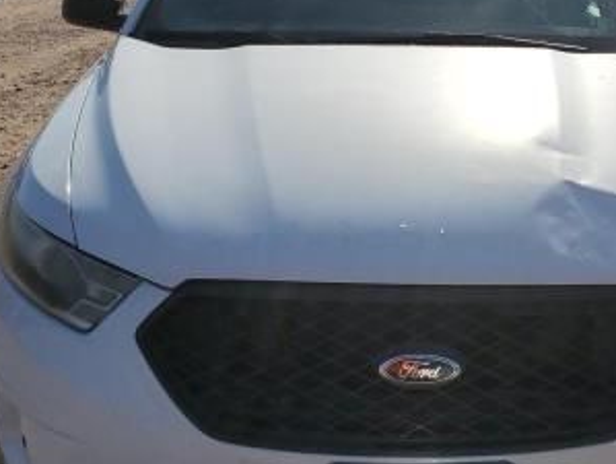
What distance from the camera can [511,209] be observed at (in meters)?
2.14

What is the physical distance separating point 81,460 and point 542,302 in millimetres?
989

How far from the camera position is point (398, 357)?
203cm

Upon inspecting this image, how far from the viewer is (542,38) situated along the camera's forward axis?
3209mm

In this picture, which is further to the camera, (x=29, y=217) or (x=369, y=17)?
(x=369, y=17)

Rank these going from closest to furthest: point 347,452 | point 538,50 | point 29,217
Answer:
point 347,452 < point 29,217 < point 538,50

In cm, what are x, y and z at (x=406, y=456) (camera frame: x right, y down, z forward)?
(19, 43, 202)

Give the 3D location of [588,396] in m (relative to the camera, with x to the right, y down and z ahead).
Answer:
(0.56, 0.33, 2.06)

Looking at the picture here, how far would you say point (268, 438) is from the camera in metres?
2.05

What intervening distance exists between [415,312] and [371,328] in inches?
3.6

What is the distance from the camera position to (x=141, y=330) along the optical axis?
83.2 inches

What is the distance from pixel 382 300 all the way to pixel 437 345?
143 mm

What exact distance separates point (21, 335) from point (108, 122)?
0.65m

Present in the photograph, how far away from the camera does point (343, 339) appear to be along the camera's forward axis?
2.06 meters

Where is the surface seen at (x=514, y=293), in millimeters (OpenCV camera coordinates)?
(404, 121, 2029)

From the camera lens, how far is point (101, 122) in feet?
8.86

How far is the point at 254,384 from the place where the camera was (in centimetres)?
209

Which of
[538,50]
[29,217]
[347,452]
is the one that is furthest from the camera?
[538,50]

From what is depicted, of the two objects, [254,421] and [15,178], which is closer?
[254,421]

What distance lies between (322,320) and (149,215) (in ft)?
1.43

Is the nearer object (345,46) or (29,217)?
(29,217)

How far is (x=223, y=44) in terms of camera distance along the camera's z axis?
3206 mm

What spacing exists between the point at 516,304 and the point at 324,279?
38 centimetres
